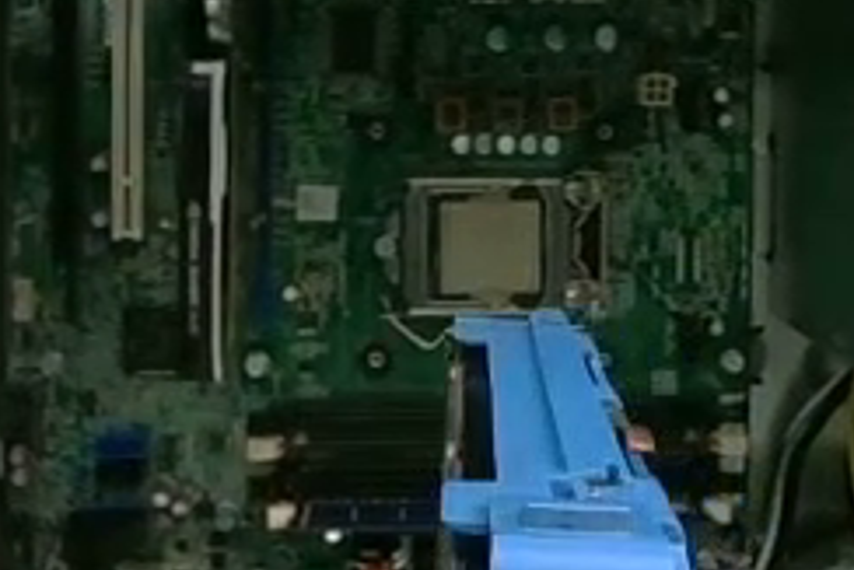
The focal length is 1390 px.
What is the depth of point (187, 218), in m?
0.381
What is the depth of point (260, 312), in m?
0.449
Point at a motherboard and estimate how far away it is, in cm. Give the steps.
Position in the image: (320, 131)
Edge pixels: (13, 224), (758, 229)
Size in pixels = √((758 - 13)² + (229 - 224)²) = 745 px
Real size ≈ 24.4 cm
Distance = focal length · real size / size in pixels = 1390 · 24.4 / 745 = 45.5 cm
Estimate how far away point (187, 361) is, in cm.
38.2
